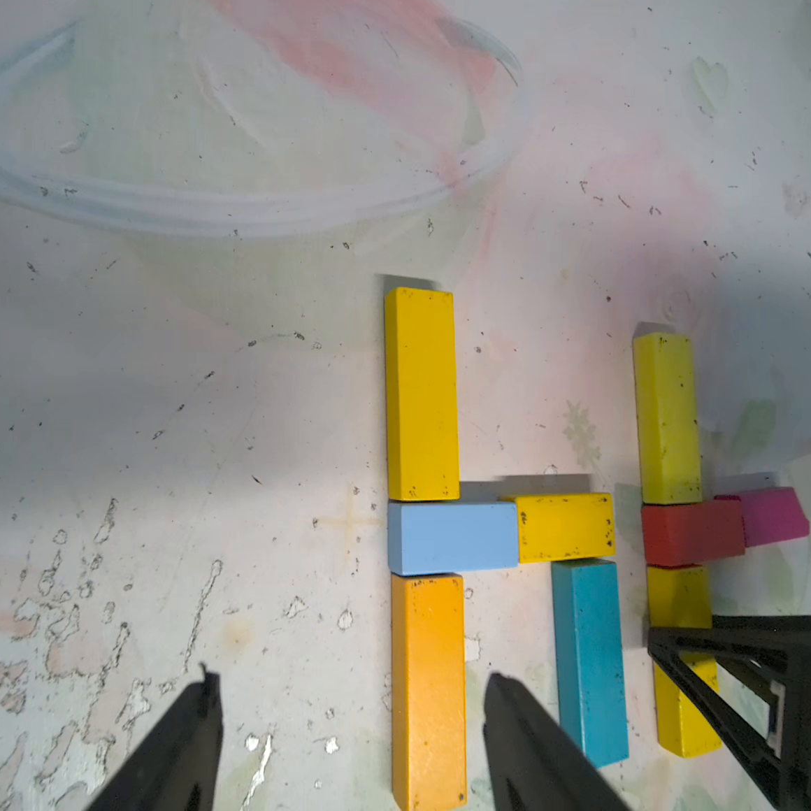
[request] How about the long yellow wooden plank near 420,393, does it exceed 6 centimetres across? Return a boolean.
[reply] false
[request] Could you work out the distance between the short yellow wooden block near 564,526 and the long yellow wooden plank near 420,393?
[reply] Roughly 9.5 centimetres in a straight line.
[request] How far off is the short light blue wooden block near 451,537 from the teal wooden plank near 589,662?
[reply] Just about 9.6 centimetres.
